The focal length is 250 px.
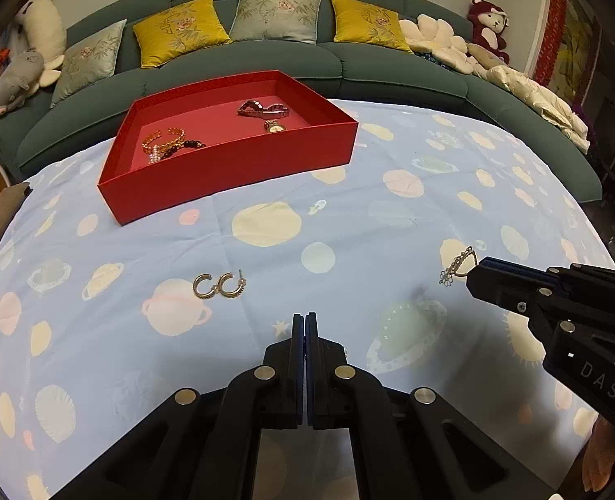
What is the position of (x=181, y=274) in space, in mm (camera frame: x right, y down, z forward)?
(-90, 17, 165)

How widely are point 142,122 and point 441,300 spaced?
45.5 cm

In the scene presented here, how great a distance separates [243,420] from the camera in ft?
0.186

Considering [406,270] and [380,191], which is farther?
[380,191]

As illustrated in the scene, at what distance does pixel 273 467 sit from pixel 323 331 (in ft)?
0.290

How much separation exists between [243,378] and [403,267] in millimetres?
145

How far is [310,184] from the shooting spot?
0.232m

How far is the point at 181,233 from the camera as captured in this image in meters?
0.188

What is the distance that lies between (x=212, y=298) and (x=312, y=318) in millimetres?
77

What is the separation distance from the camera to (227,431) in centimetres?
5.2

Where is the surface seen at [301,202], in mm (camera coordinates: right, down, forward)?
(-5, -40, 215)

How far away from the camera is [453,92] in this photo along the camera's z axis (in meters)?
0.881

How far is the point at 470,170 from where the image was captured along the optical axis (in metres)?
0.290

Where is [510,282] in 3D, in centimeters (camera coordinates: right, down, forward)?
(9.9, 1.5, 9.5)

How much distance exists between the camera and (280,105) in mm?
322

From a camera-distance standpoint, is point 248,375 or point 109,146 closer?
point 248,375

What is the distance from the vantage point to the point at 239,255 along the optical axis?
0.179 meters

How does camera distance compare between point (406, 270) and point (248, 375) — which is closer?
point (248, 375)

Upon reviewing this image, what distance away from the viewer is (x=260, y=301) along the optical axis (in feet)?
0.522

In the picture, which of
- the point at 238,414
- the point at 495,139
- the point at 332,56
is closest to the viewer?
the point at 238,414

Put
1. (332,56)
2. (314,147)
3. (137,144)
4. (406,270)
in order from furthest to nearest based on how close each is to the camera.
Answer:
1. (332,56)
2. (137,144)
3. (314,147)
4. (406,270)

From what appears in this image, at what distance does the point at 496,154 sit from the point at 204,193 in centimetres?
47.4

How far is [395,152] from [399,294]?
0.196 m
